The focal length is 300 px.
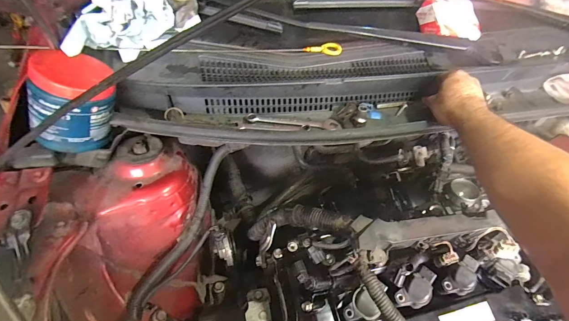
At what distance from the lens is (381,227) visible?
16.35 inches

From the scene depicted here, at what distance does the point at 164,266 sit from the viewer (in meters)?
0.505

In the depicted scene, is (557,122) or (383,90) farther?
(557,122)

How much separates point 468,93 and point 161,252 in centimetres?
56.1

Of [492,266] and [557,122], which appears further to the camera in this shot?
[557,122]

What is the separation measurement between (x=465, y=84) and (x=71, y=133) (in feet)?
1.802

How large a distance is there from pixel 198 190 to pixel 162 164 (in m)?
0.080

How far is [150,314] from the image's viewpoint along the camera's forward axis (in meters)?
0.478

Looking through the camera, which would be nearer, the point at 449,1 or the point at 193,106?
the point at 193,106

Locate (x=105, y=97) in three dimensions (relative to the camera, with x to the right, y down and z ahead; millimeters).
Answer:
(-237, -84, 412)

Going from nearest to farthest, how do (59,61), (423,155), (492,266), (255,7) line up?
1. (59,61)
2. (492,266)
3. (255,7)
4. (423,155)

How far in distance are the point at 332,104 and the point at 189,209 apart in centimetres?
30.8

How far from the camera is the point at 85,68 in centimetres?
41.2

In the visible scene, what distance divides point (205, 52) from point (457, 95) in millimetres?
411

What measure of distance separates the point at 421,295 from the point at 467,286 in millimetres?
82

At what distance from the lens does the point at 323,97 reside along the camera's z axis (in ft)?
1.691

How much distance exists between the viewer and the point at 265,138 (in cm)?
44.8

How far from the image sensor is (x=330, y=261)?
0.466 meters

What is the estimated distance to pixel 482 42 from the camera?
2.064 ft

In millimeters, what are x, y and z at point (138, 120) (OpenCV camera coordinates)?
(-210, -58, 445)

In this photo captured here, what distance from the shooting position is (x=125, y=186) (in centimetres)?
49.0

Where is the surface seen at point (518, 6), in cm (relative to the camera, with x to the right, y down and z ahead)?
(51.1, -33.7, 64.2)

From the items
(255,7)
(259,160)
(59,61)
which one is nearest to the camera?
(59,61)
